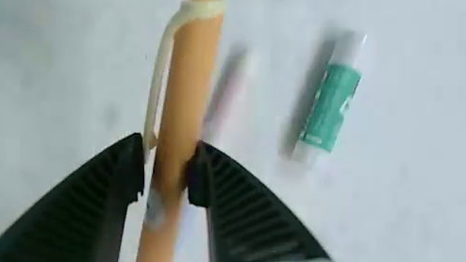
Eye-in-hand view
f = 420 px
<question>What's the grasp width for the glue stick?</question>
<answer>1.8cm.</answer>
